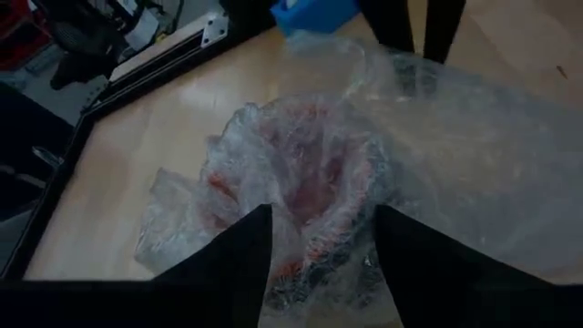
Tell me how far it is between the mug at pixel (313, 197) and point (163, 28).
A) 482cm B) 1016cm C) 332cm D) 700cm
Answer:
C
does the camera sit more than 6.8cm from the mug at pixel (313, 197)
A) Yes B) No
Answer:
A
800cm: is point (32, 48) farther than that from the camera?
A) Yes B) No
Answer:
B
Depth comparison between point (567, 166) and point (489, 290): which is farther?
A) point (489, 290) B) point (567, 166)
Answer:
B
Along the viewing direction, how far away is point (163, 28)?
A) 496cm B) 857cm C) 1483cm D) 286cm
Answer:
D
